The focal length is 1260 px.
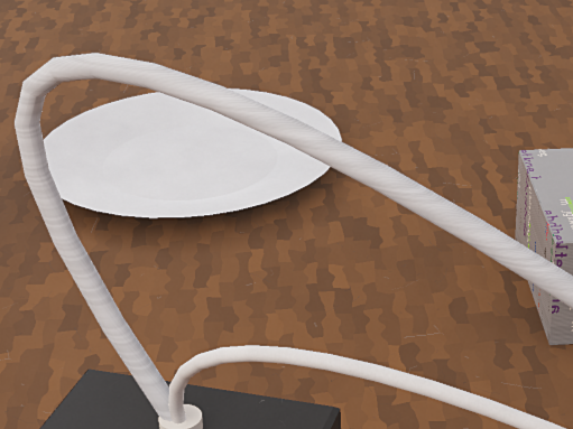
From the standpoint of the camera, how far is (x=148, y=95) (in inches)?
41.94

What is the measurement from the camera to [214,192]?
92.8cm

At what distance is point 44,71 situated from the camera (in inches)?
16.52

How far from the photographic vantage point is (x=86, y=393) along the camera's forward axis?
1.569ft

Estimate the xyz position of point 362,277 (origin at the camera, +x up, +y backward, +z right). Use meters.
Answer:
(-0.041, -0.818, 0.050)

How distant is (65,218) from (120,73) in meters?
0.064

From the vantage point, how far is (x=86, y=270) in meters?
0.446

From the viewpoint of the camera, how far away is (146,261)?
0.850 metres

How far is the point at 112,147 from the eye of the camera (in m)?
1.004

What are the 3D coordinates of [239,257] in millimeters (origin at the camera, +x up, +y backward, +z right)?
(-29, -849, -32)

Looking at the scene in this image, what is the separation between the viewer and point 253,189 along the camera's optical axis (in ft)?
3.007

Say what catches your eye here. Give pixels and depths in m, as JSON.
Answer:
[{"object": "plate", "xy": [177, 157], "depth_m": 0.984}]

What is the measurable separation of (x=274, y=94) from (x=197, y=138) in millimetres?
83
